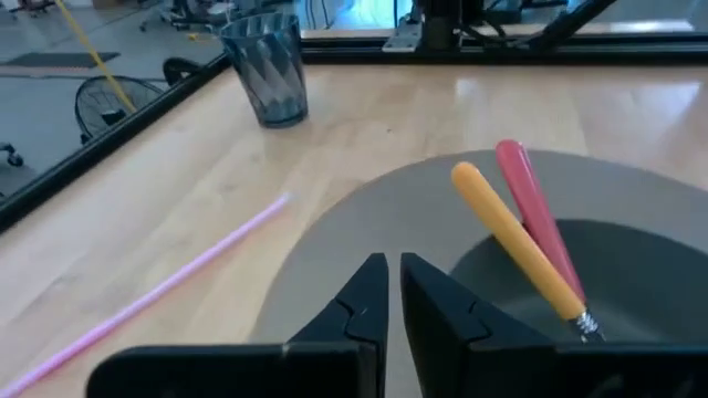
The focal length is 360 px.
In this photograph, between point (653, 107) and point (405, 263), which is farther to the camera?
point (653, 107)

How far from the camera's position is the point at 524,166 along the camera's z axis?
0.651 ft

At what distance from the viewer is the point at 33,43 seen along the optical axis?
4066mm

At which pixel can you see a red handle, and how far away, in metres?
(540, 216), 0.191 metres

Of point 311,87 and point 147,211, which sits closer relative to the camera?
point 147,211

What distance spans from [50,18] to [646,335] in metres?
6.945

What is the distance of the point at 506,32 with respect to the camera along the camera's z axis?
0.529 m

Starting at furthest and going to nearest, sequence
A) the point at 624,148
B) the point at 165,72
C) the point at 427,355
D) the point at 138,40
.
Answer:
the point at 138,40 → the point at 165,72 → the point at 624,148 → the point at 427,355

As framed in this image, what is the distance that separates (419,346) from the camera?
0.085 m

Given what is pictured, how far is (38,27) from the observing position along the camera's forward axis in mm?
4623

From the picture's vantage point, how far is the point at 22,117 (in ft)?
9.586

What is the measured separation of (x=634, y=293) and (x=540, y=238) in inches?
2.55

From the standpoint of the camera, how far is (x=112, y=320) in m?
0.258

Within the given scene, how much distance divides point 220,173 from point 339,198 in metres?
0.145

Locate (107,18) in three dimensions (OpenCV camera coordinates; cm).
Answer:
(-365.9, -271.6, 520.3)

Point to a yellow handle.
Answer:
(514, 239)

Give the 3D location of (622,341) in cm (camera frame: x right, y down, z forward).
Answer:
(14.6, 7.6, 19.6)

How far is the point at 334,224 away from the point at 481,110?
0.784ft

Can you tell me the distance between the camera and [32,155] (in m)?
2.413
